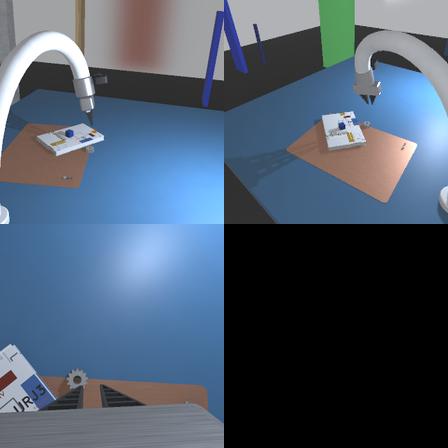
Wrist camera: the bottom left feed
With the gripper as reference, the gear sits to the left.
Ignoring sideways offset, the gear is ahead of the fingertips along the gripper's axis by 8.9 cm.
